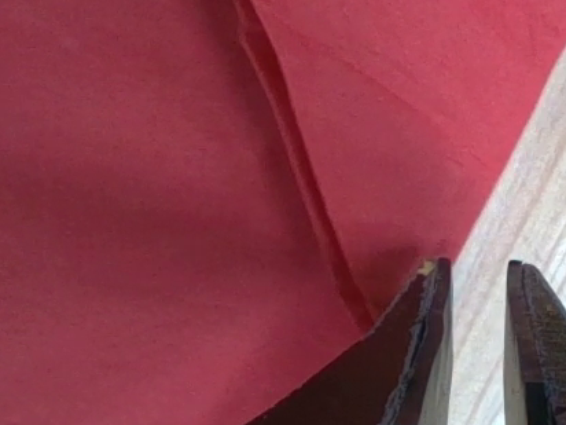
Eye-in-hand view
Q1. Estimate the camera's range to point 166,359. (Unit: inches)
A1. about 7 inches

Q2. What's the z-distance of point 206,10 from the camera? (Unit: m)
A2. about 0.14 meters

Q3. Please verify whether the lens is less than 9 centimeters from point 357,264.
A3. no

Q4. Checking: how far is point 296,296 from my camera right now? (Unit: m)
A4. about 0.17 meters

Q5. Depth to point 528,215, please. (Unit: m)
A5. about 0.17 meters

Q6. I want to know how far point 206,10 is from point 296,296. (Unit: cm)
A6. about 5 centimeters

